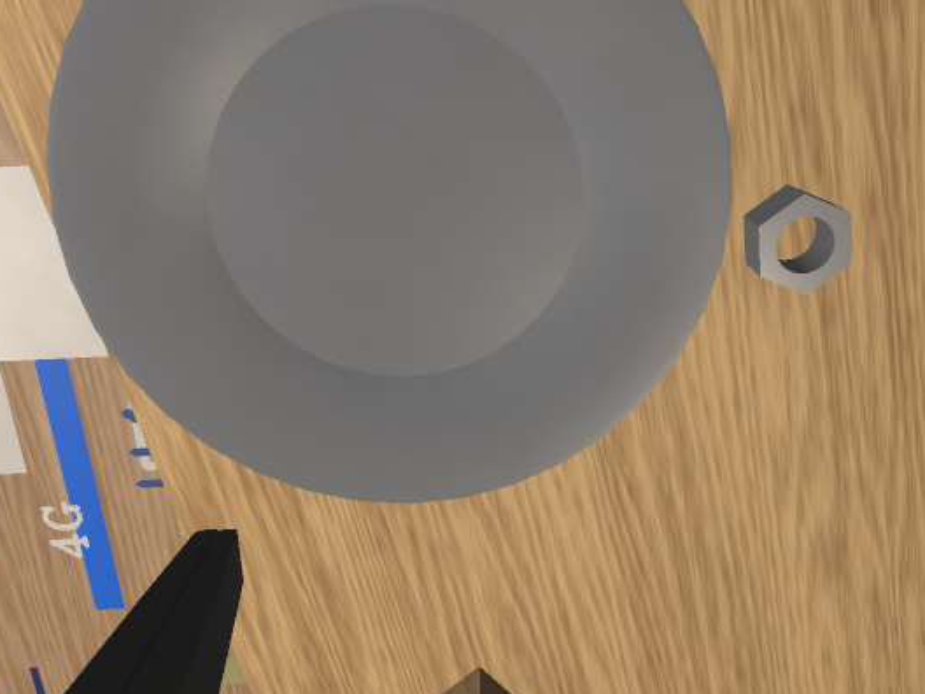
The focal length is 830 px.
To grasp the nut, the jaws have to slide right.
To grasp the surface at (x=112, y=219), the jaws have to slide left.
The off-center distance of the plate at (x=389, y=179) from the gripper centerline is 0.2 cm right.
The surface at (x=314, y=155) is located 20.3 cm from the end effector's fingertips.
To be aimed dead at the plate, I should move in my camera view up.
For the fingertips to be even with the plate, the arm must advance 20.1 cm.
